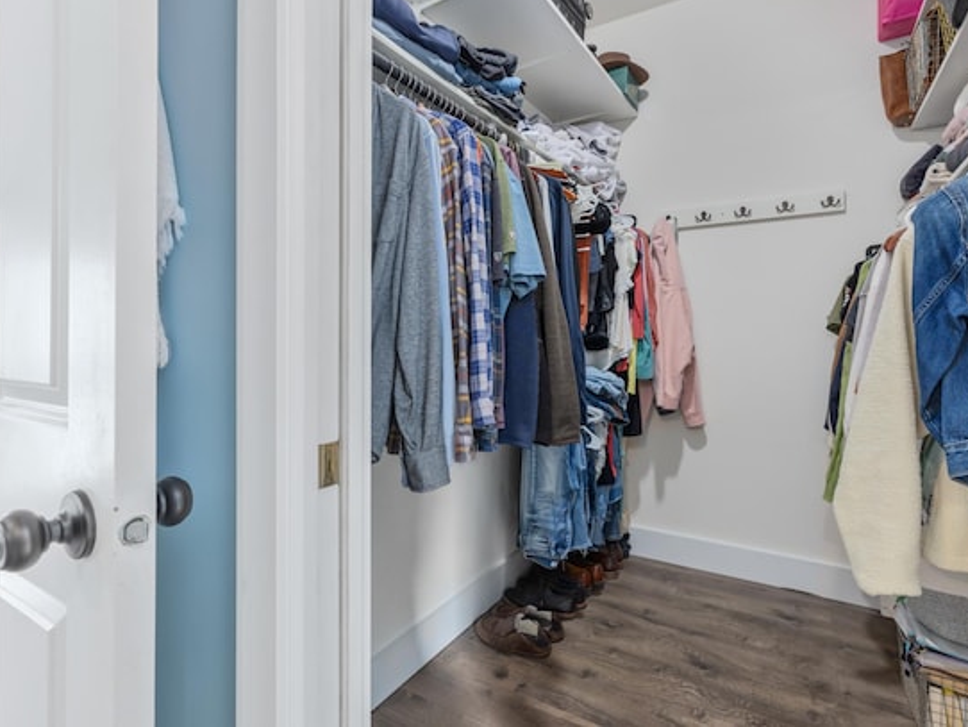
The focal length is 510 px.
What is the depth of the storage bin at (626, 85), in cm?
240.8
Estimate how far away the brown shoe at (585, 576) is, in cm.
216.9
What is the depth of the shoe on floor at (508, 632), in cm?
171.6
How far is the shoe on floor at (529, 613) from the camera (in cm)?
183.1
